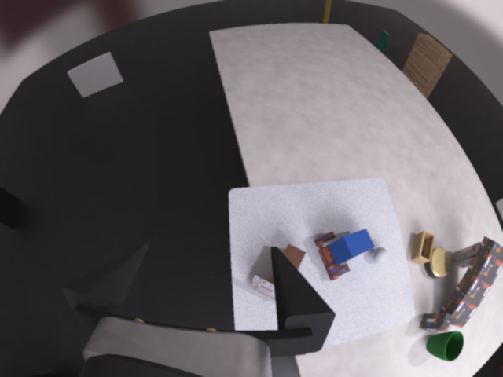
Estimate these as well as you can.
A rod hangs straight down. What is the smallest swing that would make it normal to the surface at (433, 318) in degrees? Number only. 90
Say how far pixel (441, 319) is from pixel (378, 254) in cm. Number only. 24
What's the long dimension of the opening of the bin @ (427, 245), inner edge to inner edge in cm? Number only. 7
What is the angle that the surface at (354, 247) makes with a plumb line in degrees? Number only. 62
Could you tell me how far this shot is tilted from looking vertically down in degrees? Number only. 27
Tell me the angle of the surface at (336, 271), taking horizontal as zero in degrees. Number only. 1
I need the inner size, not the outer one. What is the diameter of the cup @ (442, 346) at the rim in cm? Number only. 7
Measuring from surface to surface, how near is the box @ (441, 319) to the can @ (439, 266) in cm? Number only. 10
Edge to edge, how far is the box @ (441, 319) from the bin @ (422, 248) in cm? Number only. 14
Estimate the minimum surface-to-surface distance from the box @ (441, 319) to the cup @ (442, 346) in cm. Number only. 2
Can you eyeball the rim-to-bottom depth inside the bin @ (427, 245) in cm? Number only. 3
